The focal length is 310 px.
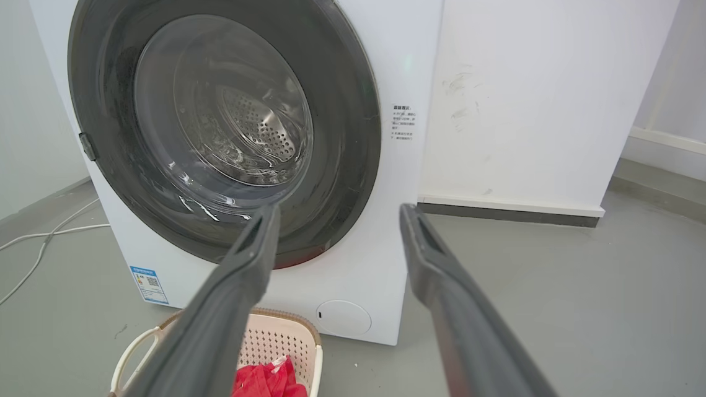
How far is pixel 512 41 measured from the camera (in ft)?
2.90

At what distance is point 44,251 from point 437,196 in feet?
4.50

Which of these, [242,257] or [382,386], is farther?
[382,386]

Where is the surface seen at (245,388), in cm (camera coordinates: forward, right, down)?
(50.7, -18.4, 32.5)

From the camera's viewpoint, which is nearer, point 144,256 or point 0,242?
point 144,256

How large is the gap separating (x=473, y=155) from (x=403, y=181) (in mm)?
674

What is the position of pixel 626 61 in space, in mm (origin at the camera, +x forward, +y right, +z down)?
(874, 768, -387)

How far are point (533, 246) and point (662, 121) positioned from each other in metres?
0.77

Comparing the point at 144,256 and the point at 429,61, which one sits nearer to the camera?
the point at 429,61

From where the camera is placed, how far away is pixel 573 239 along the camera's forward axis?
3.473 feet

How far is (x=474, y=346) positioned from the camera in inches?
2.58

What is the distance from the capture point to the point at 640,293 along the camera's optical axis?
2.781ft

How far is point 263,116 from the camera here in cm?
49.6

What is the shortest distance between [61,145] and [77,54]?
1045 millimetres

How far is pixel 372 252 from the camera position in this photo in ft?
1.78

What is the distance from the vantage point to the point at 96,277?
84.4cm

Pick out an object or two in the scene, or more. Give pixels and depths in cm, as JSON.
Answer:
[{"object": "white wall", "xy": [528, 87], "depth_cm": 93.3}]

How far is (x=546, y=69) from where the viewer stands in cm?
90.5
